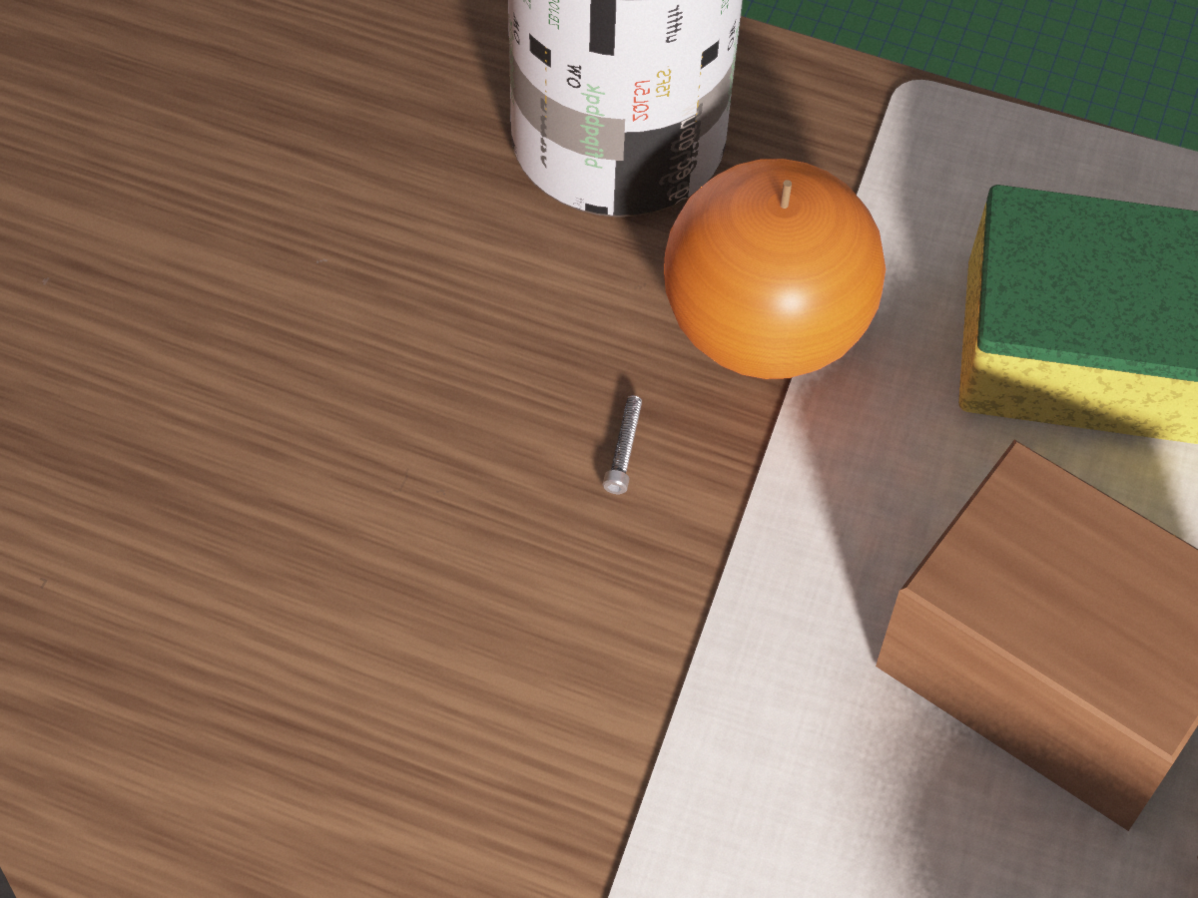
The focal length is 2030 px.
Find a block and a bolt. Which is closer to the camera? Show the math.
Block: at (1057, 633), depth ≈ 54.6 cm
Bolt: at (623, 448), depth ≈ 62.8 cm
Depths: 54.6 < 62.8
Closer: block
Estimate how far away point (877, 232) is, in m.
0.621
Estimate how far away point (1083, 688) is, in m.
0.538
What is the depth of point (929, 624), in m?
0.556
